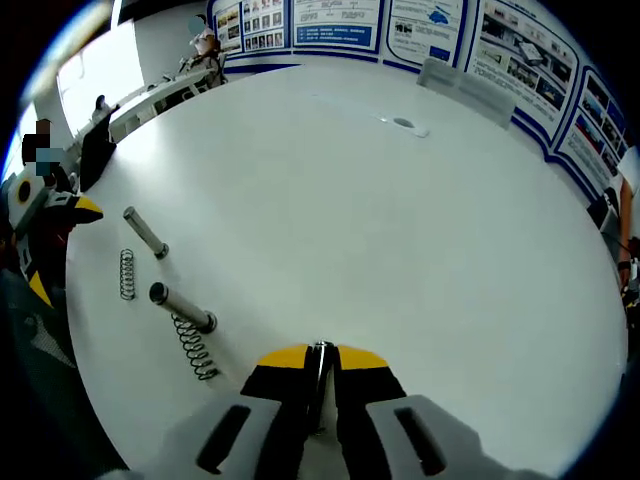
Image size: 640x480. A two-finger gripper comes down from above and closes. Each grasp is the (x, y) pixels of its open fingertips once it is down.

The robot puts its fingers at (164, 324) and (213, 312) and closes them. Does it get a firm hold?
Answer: Yes

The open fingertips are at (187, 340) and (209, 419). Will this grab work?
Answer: No

